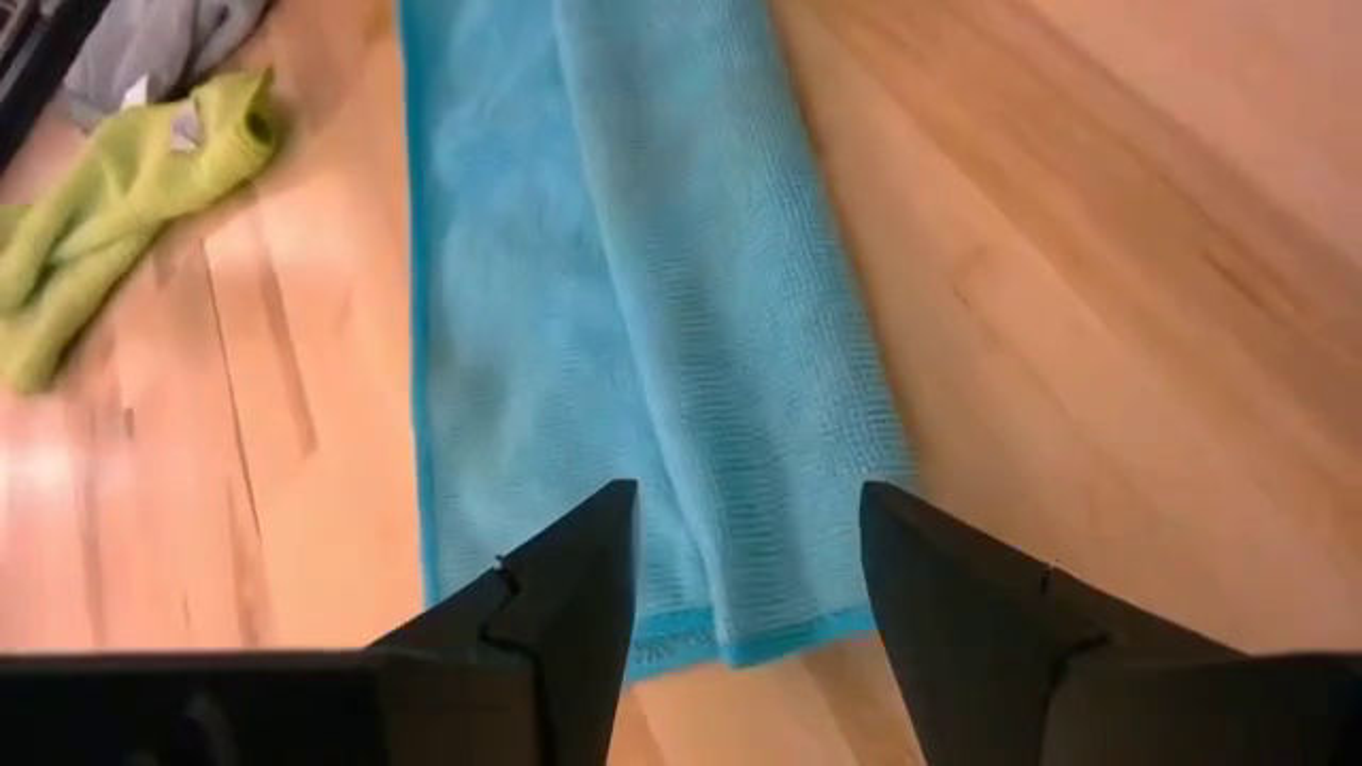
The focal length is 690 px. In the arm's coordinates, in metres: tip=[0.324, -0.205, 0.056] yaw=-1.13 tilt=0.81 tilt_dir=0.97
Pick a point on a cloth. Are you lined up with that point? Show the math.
Cloth: pixel (154, 173)
Going straight down, the gripper lands at: (830, 536)
Offset right in the image: about -0.322 m
Offset up in the image: about 0.192 m
Image right, in the arm's axes = (cos(yaw), sin(yaw)) = (cos(-1.13), sin(-1.13)) = (0.427, -0.904)
Image up, in the arm's axes = (-sin(yaw), cos(yaw)) = (0.904, 0.427)
Move = offset right * image right + offset up * image up = -0.322 * (0.427, -0.904) + 0.192 * (0.904, 0.427) = (0.036, 0.373) m
Target = tip + move = (0.324, -0.205) + (0.036, 0.373) = (0.360, 0.168) m
Distance to move = sqrt(0.036^2 + 0.373^2) = 0.375 m
Lined up (within 0.02 m)? 0.375 >= 0.02, so no
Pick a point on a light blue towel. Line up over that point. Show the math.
Light blue towel: pixel (645, 350)
Going straight down, the gripper lands at: (830, 536)
Offset right in the image: about -0.041 m
Offset up in the image: about 0.047 m
Image right, in the arm's axes = (cos(yaw), sin(yaw)) = (cos(-1.13), sin(-1.13)) = (0.427, -0.904)
Image up, in the arm's axes = (-sin(yaw), cos(yaw)) = (0.904, 0.427)
Move = offset right * image right + offset up * image up = -0.041 * (0.427, -0.904) + 0.047 * (0.904, 0.427) = (0.025, 0.057) m
Target = tip + move = (0.324, -0.205) + (0.025, 0.057) = (0.349, -0.148) m
Distance to move = sqrt(0.025^2 + 0.057^2) = 0.062 m
Already lined up (within 0.02 m)? 0.062 >= 0.02, so no
